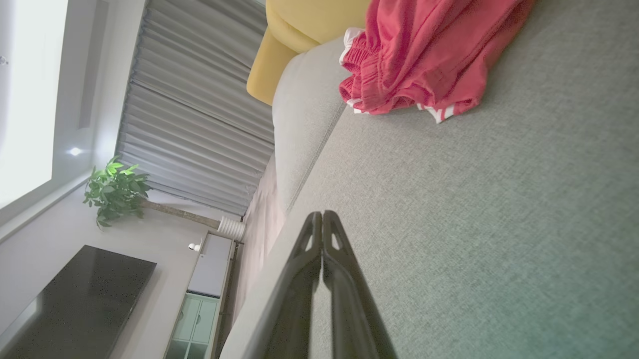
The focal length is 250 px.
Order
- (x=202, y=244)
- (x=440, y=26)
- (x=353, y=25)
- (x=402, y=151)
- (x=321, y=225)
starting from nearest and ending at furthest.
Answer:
(x=321, y=225)
(x=440, y=26)
(x=402, y=151)
(x=353, y=25)
(x=202, y=244)

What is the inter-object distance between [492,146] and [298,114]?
28.15 inches

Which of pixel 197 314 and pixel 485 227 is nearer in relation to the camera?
pixel 485 227

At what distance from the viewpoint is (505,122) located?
14.1 cm

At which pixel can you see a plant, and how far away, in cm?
[115, 190], 292.5 cm

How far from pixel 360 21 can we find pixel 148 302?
2.843 metres

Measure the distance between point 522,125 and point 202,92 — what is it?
150.53 inches

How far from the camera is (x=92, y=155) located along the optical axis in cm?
323.4

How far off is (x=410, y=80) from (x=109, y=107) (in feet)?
13.463

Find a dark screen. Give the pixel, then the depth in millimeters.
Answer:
(75, 294), 2007 millimeters

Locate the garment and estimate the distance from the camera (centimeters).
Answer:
[424, 54], 16.5 centimeters

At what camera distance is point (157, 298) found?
239.3cm

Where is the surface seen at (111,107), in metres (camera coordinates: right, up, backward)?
(-2.653, 1.169, -3.036)

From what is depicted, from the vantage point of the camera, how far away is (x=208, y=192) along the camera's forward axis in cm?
395.1

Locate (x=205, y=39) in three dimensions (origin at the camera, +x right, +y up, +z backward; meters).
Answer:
(-1.422, 1.994, -2.992)

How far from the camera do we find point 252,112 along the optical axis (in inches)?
137.25

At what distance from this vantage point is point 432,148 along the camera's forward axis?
0.602 ft

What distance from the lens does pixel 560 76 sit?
0.122m

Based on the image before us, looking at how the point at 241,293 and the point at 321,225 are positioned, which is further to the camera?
the point at 241,293

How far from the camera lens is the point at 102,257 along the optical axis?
7.895 ft
